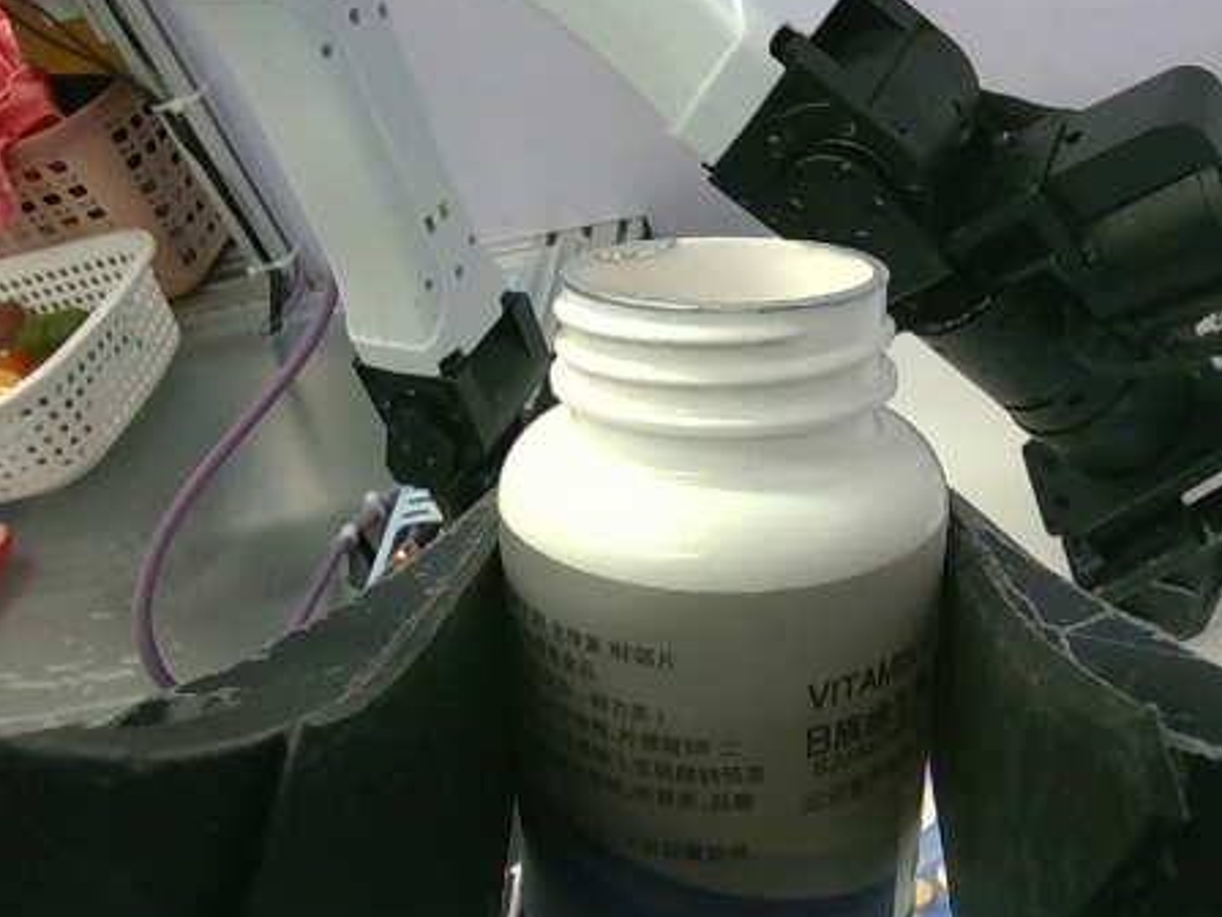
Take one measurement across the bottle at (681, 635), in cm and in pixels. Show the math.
Actual size ≈ 4.5 cm
Edges: (511, 635), (936, 635)
Size in pixels = 936 − 511 = 425 px
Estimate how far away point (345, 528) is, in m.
0.62
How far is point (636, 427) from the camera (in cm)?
9.9
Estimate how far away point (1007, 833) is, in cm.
9.6
